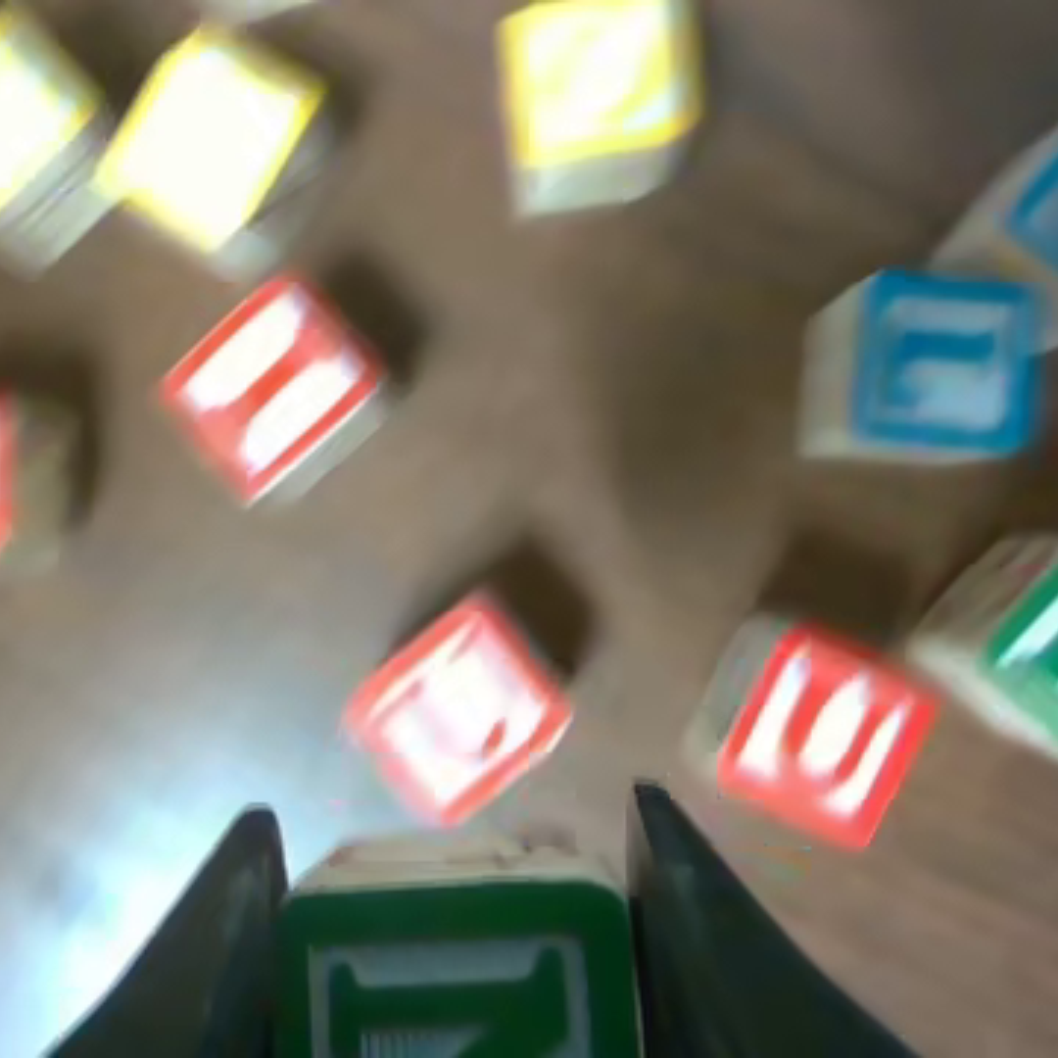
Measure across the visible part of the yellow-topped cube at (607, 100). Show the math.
Actual size: about 3.6 cm
Edges: (507, 110), (700, 92)
Size in the image = sqrt((700 - 507)^2 + (110 - 92)^2) = 194 px
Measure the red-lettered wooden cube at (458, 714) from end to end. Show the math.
Actual size: about 3.5 cm
Edges: (386, 774), (533, 653)
Size in the image = sqrt((533 - 386)^2 + (774 - 653)^2) = 190 px
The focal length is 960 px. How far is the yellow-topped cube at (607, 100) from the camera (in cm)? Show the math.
Distance = focal length * actual size / size in the image = 960 * 3.6 / 194 = 17.8 cm
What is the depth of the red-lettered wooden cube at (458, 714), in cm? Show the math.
Distance = focal length * actual size / size in the image = 960 * 3.5 / 190 = 17.7 cm
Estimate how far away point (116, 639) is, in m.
0.21
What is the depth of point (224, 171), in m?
0.18
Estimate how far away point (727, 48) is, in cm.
20.1
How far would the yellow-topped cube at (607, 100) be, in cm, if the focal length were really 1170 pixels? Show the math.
Distance = focal length * actual size / size in the image = 1170 * 3.6 / 194 = 21.7 cm
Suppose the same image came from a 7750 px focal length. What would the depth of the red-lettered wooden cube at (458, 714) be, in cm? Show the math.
Distance = focal length * actual size / size in the image = 7750 * 3.5 / 190 = 142.8 cm
